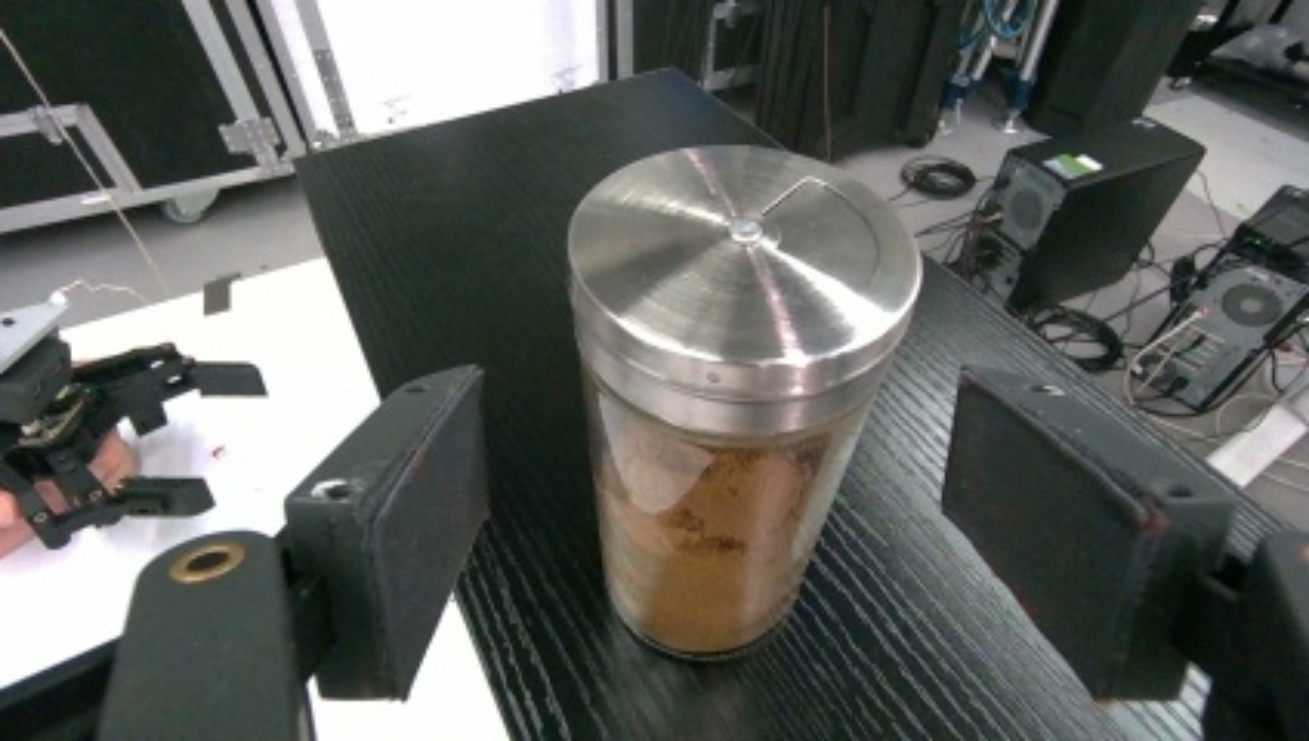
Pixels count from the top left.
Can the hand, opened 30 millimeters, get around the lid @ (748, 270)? no
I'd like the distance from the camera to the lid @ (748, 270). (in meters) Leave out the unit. 0.089
